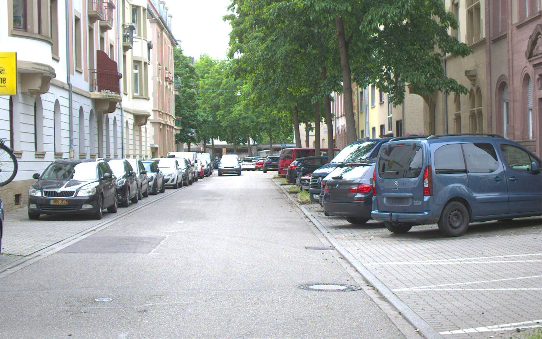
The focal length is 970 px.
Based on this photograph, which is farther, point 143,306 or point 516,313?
point 143,306

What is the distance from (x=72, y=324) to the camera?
30.0ft

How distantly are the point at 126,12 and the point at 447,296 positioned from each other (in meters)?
43.1

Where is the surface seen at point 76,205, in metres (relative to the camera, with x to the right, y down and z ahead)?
(-4.54, 0.92, 22.79)

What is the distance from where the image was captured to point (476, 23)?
1409 inches

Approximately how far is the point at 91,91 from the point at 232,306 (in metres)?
31.3

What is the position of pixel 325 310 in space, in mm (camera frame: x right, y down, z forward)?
(580, 1479, 9971)

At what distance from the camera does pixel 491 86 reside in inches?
1320

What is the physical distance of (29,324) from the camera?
9.05m

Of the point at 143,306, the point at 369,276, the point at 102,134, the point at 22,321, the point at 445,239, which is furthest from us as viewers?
the point at 102,134

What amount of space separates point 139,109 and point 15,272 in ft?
145

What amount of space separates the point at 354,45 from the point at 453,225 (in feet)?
54.3

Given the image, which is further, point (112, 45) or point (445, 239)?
point (112, 45)

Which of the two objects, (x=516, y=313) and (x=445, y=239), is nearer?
(x=516, y=313)

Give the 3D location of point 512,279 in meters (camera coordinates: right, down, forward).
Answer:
(3.03, 1.40, 12.04)

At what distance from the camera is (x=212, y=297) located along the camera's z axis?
10735 millimetres

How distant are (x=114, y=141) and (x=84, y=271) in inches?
1350

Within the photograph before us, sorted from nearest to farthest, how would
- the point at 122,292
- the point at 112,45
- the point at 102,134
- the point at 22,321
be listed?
the point at 22,321 → the point at 122,292 → the point at 102,134 → the point at 112,45

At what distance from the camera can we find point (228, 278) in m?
12.6

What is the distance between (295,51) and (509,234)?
23.3 metres

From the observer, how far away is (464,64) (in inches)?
1492

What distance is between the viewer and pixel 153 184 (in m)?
35.3

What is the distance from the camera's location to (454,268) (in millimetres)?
13422
